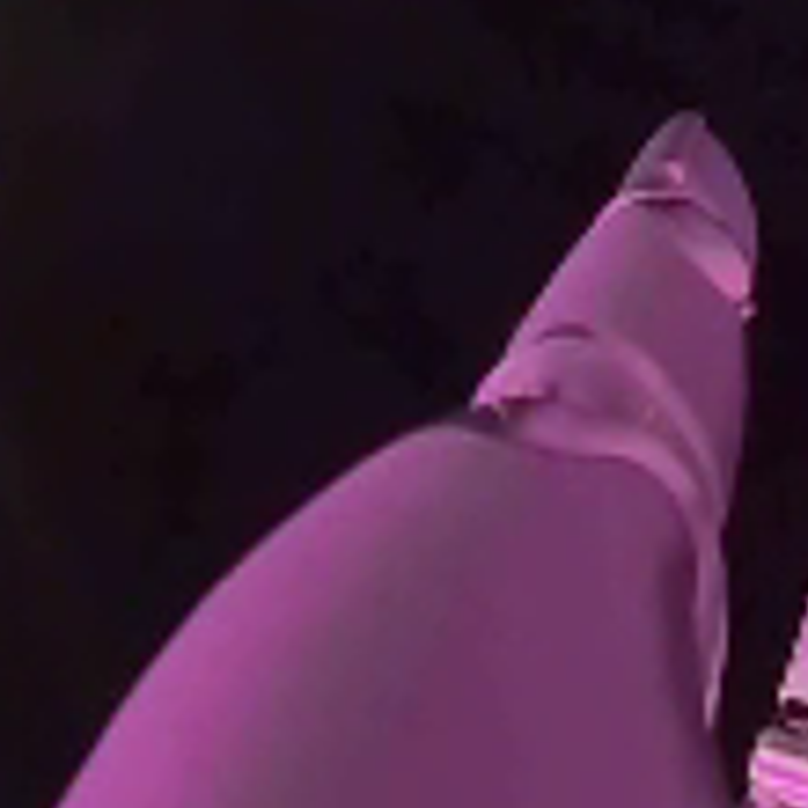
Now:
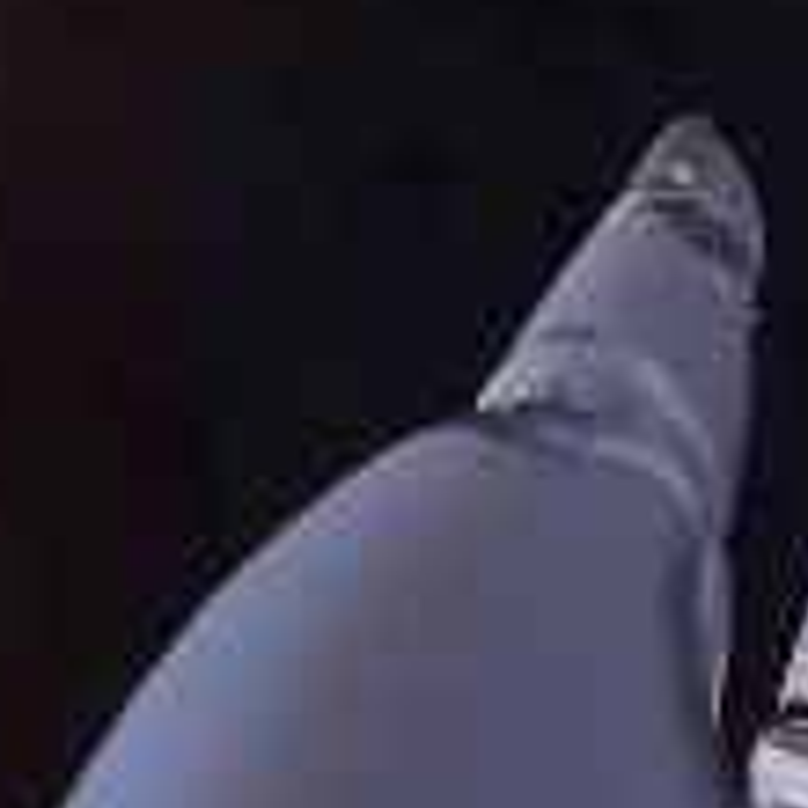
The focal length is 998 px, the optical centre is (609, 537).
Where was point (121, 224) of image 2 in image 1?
[141, 208]
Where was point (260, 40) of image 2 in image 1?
[274, 22]
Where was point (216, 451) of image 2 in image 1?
[243, 426]
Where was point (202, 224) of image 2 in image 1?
[222, 204]
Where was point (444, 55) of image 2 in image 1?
[457, 27]
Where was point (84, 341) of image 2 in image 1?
[108, 325]
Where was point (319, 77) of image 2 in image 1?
[334, 55]
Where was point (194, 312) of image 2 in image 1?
[217, 291]
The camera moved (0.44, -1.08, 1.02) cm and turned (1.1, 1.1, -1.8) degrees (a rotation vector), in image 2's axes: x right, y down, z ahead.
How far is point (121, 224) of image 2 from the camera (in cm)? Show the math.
Same point in image 1: (141, 208)
Lens distortion: too large to triangulate
Estimated depth ≈ 74.7 cm
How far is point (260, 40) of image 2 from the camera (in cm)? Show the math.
Same point in image 1: (274, 22)
Lens distortion: too large to triangulate
Estimated depth ≈ 75.7 cm
